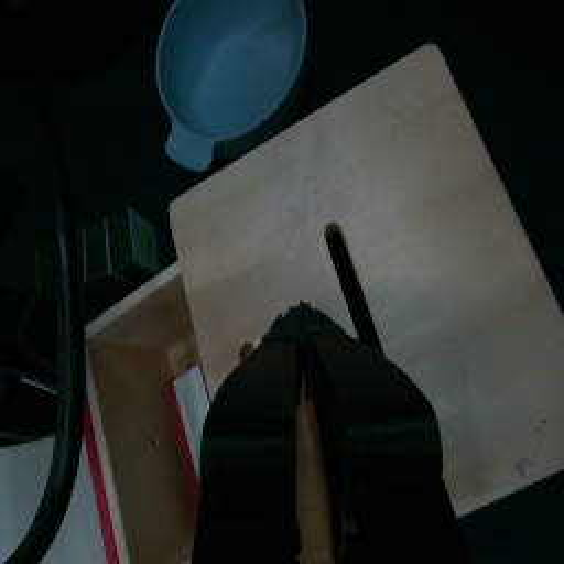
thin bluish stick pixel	Not in view
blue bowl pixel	(232, 69)
